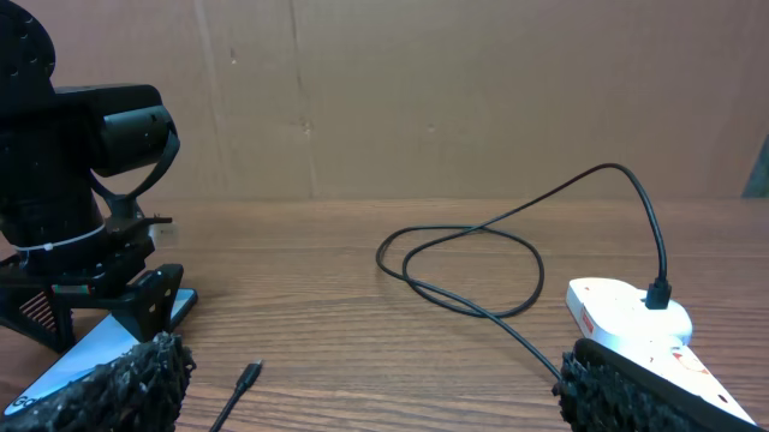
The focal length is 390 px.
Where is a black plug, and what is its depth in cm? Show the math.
Location: (657, 294)
Edge pixels: (654, 309), (663, 280)
Apparent size = √((663 - 654)² + (309 - 280)²) = 30 px
Real size ≈ 2.3 cm
Depth = focal length · real size / apparent size = 390 · 2.3 / 30 = 29.9 cm
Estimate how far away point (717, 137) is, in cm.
53.8
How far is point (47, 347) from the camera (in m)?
0.36
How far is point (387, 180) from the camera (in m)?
0.62
